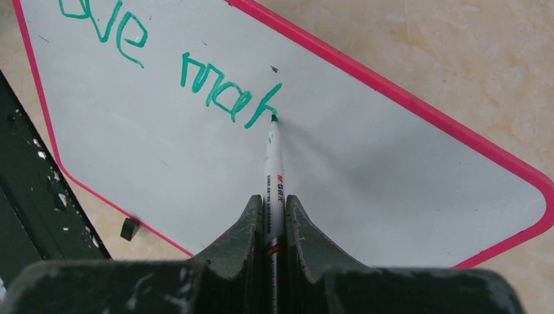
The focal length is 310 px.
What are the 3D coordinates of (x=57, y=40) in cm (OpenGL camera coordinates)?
(-15.6, 8.2, -22.0)

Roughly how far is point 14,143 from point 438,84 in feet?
1.729

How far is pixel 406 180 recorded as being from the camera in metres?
0.169

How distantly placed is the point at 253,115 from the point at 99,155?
0.615 ft

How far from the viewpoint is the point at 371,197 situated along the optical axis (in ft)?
0.613

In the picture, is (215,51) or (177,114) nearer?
(215,51)

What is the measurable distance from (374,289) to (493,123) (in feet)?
1.396

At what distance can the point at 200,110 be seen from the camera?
0.667ft

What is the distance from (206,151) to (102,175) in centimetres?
15.6

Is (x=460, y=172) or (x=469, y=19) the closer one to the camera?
(x=460, y=172)

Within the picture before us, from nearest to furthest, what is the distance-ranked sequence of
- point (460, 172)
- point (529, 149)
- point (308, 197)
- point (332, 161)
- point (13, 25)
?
1. point (460, 172)
2. point (332, 161)
3. point (308, 197)
4. point (529, 149)
5. point (13, 25)

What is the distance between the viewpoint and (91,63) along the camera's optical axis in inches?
8.66

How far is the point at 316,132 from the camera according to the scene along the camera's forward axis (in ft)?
0.573

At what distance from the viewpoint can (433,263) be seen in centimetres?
19.8

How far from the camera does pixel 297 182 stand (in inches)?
8.10

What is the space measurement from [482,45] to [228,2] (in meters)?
0.365

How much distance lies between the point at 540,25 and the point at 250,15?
0.421 metres

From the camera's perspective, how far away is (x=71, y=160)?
0.319m

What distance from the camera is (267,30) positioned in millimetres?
150

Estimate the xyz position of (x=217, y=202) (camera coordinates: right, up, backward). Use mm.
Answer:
(-51, -39, -262)

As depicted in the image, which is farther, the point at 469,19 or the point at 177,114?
the point at 469,19

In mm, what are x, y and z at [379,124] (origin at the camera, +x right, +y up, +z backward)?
(52, 17, -155)

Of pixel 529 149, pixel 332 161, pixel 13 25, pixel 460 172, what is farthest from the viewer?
pixel 13 25
